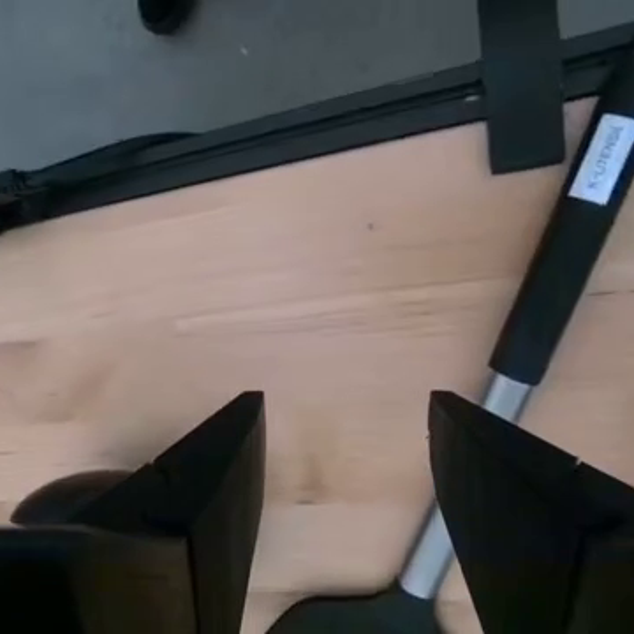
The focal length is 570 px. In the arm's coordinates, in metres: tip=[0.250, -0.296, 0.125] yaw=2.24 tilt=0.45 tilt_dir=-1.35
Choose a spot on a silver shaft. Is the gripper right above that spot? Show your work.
Silver shaft: pixel (435, 550)
Spot straight below the gripper: (454, 321)
Offset right in the picture ≈ -0.003 m
Offset up in the picture ≈ -0.100 m
Picture right, in the arm's axes = (cos(yaw), sin(yaw)) = (cos(2.24), sin(2.24)) = (-0.620, 0.784)
Picture up, in the arm's axes = (-sin(yaw), cos(yaw)) = (-0.784, -0.620)
Move = offset right · picture right + offset up · picture up = -0.003 · (-0.620, 0.784) + (-0.100) · (-0.784, -0.620) = (0.080, 0.060) m
New position = tip + move = (0.250, -0.296) + (0.080, 0.060) = (0.330, -0.236) m
Length of the move = √(0.080² + 0.060²) = 0.100 m
Lined up (within 0.02 m)? 0.100 ≥ 0.02, so no
